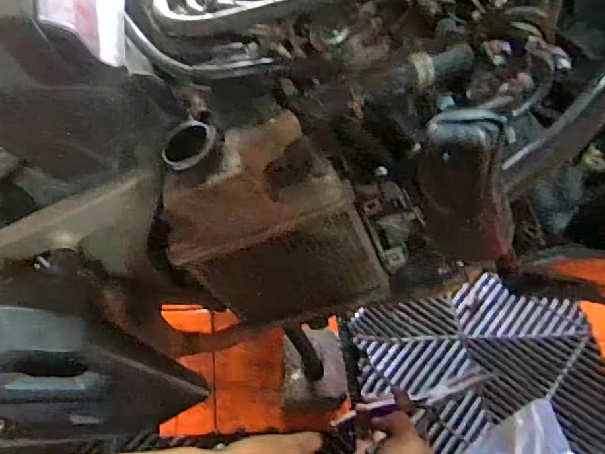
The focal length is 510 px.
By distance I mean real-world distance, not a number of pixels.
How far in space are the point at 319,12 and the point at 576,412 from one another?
740 mm

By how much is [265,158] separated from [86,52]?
0.143 m

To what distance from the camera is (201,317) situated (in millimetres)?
772

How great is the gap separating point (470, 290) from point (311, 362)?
1.095 ft

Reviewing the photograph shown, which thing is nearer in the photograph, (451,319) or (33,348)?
(33,348)

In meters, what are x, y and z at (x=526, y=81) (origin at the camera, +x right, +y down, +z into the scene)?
(0.166, -0.110, 0.439)

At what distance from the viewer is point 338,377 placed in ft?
2.269

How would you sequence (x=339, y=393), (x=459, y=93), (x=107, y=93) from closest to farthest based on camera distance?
(x=107, y=93) < (x=459, y=93) < (x=339, y=393)

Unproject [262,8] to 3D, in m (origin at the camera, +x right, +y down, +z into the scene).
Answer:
(-0.030, -0.144, 0.349)

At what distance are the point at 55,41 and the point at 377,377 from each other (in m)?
0.628

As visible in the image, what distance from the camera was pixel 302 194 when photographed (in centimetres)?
36.0

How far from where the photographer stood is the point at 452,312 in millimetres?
885

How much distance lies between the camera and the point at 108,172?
0.394 meters

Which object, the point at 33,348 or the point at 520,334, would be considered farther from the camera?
the point at 520,334

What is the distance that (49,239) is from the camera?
17.04 inches

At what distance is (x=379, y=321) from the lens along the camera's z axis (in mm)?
844

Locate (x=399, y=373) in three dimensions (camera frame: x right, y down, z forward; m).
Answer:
(0.143, 0.226, 0.798)

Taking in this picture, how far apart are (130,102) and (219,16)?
0.086 m

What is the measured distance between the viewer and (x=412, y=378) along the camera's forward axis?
2.624ft

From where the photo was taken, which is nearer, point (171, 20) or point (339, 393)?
point (171, 20)

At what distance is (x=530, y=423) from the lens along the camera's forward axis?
71.0cm

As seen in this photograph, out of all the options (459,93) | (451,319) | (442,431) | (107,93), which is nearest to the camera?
(107,93)

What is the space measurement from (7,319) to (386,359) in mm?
584
